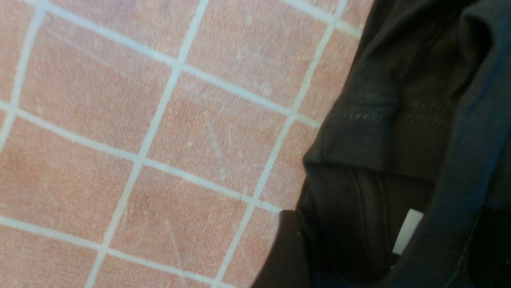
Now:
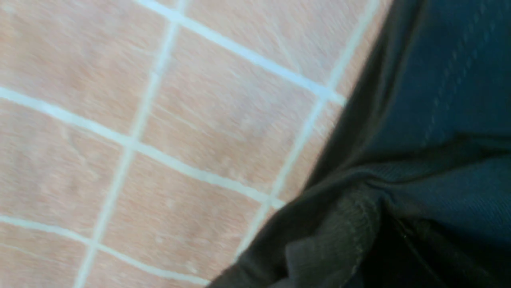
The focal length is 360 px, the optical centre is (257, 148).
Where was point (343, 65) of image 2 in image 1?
out of view
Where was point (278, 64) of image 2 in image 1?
out of view
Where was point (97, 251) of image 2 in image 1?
[181, 72]
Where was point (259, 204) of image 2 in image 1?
[326, 25]
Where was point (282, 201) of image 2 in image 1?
[343, 22]
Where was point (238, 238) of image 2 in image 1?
[307, 60]
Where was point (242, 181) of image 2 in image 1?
[311, 0]
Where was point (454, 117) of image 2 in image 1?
out of view
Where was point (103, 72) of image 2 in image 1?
out of view
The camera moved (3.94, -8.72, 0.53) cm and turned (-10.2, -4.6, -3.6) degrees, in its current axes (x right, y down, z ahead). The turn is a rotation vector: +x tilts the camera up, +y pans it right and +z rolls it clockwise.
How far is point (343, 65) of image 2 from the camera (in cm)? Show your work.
Match in image 1: out of view, so can't triangulate
Estimated depth ≈ 10.5 cm
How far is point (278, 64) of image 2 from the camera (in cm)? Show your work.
Match in image 1: out of view, so can't triangulate
Estimated depth ≈ 10.4 cm
